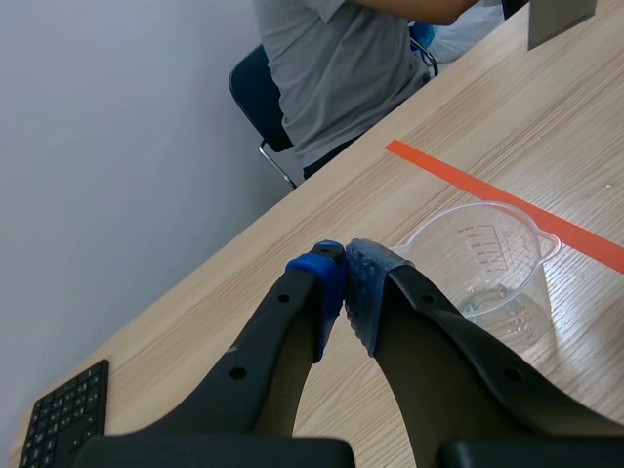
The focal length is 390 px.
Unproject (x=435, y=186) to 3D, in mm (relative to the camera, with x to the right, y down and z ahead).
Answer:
(139, -54, 433)

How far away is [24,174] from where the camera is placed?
61.2 centimetres

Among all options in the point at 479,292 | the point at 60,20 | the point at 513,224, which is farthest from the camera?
the point at 60,20

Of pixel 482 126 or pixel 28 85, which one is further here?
pixel 28 85

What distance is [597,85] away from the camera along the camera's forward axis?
40.9 centimetres

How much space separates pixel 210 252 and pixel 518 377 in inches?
34.64

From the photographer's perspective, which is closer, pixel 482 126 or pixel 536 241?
pixel 536 241

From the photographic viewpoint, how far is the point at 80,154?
687 mm

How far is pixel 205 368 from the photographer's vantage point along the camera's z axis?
1.394ft

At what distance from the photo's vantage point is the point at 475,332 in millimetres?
75

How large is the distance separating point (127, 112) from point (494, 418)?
853 mm

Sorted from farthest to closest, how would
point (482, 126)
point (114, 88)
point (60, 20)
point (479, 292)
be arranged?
point (114, 88)
point (60, 20)
point (482, 126)
point (479, 292)

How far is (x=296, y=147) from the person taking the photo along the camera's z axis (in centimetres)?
90.5

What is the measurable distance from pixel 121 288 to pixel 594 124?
0.744m

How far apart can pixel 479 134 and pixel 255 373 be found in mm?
460

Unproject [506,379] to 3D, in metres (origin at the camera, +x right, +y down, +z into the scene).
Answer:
(0.033, 0.024, 0.063)

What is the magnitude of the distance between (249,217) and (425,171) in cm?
63.0

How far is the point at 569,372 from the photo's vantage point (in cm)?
25.2

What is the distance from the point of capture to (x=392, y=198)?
45.4 cm

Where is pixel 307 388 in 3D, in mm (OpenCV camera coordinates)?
(-4, 140, 344)

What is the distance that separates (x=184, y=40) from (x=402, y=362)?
3.161 feet

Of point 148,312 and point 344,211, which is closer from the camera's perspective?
point 344,211

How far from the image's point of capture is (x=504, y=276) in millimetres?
304
